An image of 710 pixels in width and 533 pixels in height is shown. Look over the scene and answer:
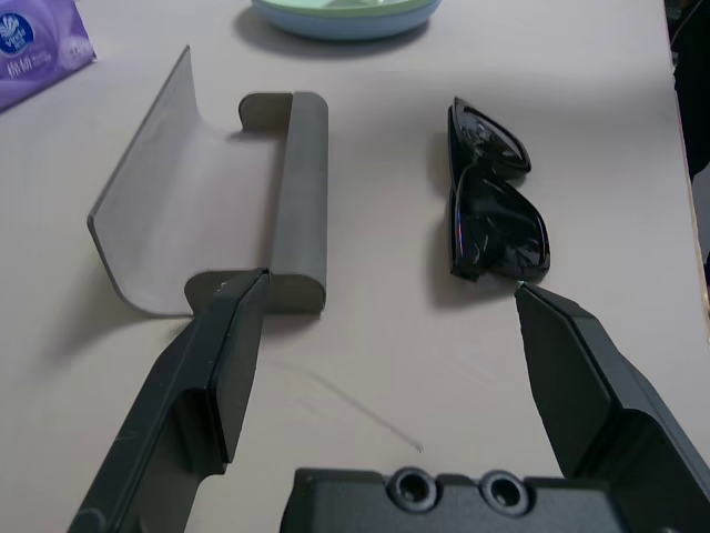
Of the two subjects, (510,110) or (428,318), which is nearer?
(428,318)

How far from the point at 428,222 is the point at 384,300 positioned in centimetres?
6.0

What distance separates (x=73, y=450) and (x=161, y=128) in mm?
151

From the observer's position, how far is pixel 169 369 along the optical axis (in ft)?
0.269

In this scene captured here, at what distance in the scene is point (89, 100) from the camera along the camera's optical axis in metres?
0.325

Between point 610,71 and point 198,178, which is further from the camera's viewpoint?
point 610,71

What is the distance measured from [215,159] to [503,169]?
0.176 m

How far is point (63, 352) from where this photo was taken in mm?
185

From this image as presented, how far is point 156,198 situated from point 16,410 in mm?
108

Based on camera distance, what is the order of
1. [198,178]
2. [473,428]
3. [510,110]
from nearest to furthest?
[473,428] → [198,178] → [510,110]

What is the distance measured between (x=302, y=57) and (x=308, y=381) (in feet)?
1.013

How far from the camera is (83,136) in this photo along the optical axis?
294mm

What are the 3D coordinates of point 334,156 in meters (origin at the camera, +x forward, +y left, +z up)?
(0.282, 0.013, 0.073)

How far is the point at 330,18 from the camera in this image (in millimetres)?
370

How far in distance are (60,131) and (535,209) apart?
31.2 cm

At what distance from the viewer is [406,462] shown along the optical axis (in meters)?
0.158

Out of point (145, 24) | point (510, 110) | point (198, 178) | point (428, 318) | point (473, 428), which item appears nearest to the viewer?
point (473, 428)

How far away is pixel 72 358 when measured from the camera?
0.183 metres

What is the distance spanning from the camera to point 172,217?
0.237 m

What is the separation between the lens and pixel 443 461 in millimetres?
158

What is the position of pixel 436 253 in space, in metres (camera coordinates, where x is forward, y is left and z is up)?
(0.227, -0.042, 0.008)

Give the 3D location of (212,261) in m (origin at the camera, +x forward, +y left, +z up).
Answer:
(0.219, 0.071, 0.004)

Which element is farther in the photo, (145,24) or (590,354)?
(145,24)
